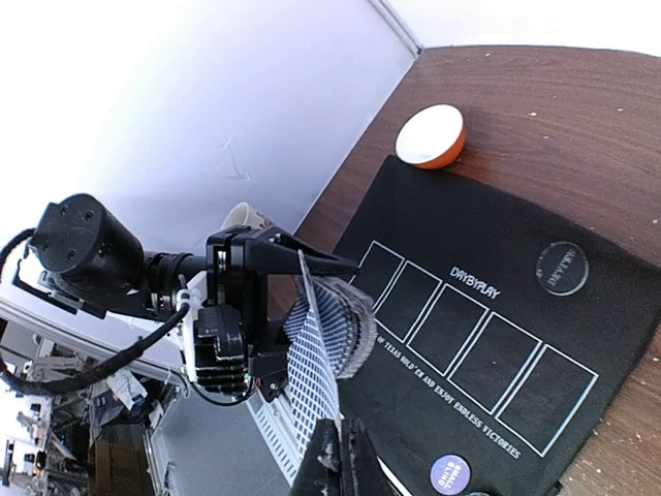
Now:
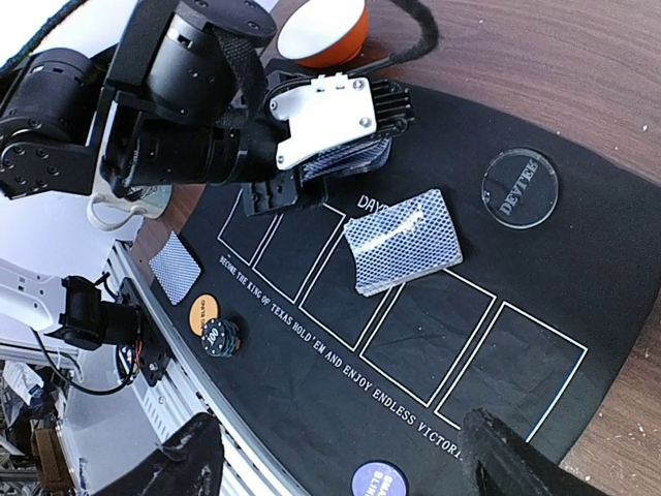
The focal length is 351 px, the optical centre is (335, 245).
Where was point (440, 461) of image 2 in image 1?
[496, 454]
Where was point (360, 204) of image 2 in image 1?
[452, 273]
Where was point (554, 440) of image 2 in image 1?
[572, 439]
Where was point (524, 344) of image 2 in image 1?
[557, 372]
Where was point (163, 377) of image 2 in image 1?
[280, 395]
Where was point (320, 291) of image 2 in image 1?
[422, 335]
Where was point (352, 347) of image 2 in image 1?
[443, 373]
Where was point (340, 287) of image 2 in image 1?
[436, 332]
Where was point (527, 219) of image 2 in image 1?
[565, 289]
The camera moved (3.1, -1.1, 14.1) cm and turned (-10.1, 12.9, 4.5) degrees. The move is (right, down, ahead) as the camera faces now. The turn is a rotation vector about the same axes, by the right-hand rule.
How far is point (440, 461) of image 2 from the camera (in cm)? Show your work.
Match in image 1: (496, 454)
Lens distortion: too large to triangulate
Depth: about 21.8 cm
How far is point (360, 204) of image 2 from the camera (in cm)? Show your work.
Match in image 1: (452, 273)
Lens distortion: small
Without the rotation = (452, 273) rotated by (10.1, -12.9, -4.5) degrees = (368, 205)
Parallax in x = 368 - 360 = 8 px, too small to triangulate
Depth: about 31.2 cm
